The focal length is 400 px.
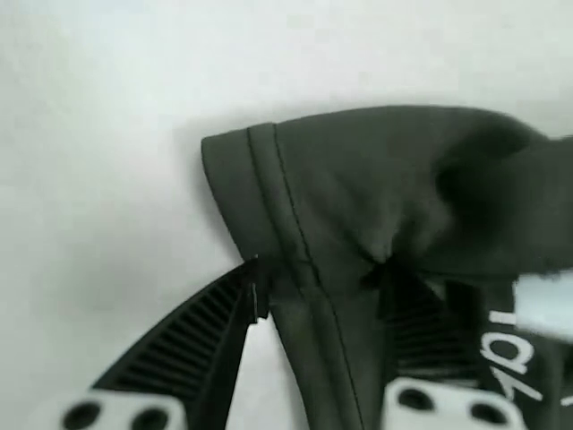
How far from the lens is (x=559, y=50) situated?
0.113 meters

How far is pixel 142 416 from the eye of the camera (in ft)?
0.237

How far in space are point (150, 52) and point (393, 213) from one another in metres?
0.088

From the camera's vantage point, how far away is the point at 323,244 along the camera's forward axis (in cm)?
13.2

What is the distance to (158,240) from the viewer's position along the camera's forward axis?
0.137 m

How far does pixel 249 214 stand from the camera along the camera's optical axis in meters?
0.132

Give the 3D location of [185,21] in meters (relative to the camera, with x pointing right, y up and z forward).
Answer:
(-0.029, 0.055, 0.115)

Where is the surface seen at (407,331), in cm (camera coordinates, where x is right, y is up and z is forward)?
(2.9, -2.7, 9.5)

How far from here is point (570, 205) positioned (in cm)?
11.4

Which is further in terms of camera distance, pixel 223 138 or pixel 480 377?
pixel 223 138

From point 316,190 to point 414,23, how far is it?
5.4 cm

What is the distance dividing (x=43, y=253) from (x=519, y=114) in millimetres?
158

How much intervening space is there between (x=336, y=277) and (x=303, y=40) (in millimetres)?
74

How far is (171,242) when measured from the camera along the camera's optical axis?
13.7 cm

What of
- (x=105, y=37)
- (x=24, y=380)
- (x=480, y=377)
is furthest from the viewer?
(x=24, y=380)

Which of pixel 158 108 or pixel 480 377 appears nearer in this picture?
pixel 480 377

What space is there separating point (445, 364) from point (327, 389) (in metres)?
0.071

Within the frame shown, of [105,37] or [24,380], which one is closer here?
[105,37]

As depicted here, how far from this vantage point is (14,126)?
12.7 centimetres

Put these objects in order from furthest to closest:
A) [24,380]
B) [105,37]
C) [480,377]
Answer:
[24,380] → [105,37] → [480,377]

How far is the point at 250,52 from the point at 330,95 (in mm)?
26

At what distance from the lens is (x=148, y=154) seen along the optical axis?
127 mm

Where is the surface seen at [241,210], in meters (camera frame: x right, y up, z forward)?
(-0.015, 0.001, 0.132)
